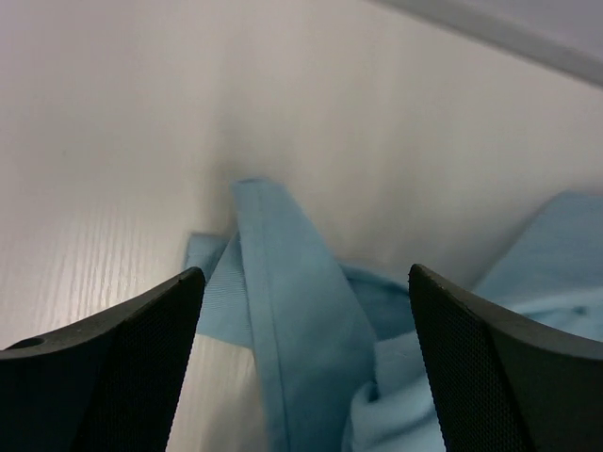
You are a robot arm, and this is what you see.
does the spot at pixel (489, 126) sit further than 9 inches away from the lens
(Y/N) Y
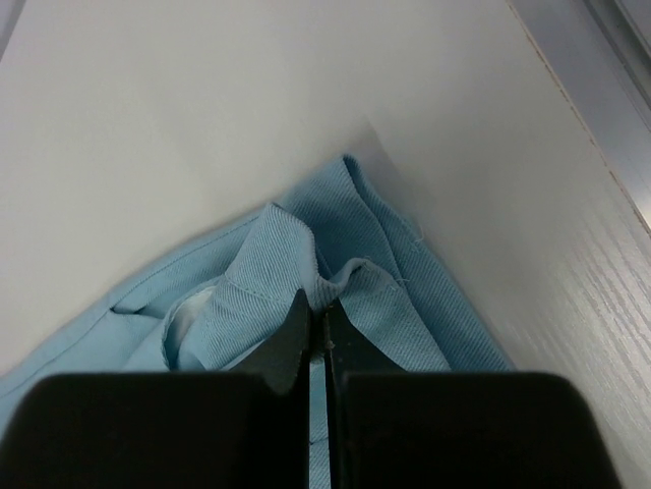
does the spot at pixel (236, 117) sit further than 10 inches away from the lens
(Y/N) N
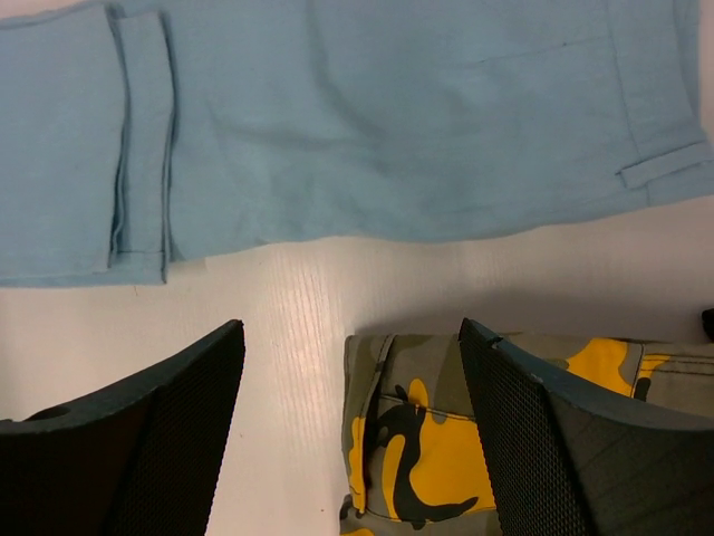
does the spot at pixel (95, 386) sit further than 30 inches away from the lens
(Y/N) N
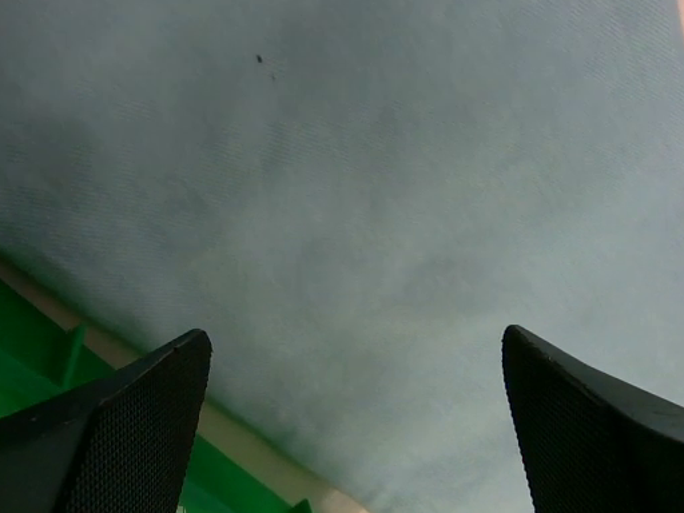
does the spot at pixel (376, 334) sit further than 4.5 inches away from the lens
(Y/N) Y
